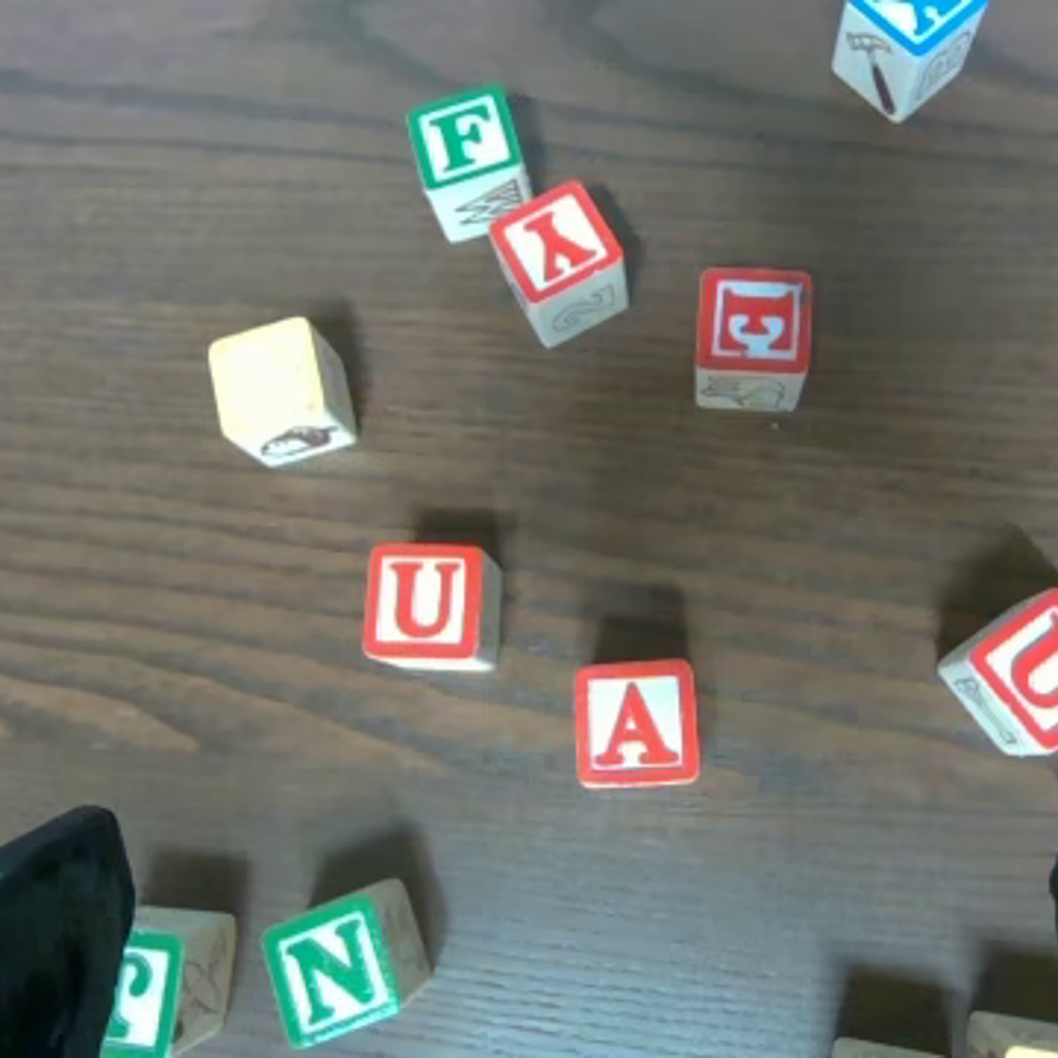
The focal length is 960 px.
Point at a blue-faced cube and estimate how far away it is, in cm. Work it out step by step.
Position in the image: (906, 60)
Edge pixels: (836, 61), (965, 61)
Size in the image = 965 - 836 = 129 px
Physical size ≈ 3.9 cm
Distance = focal length · physical size / size in the image = 960 · 3.9 / 129 = 29.0 cm
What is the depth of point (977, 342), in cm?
28.3
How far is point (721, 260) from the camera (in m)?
0.30
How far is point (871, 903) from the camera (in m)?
0.25
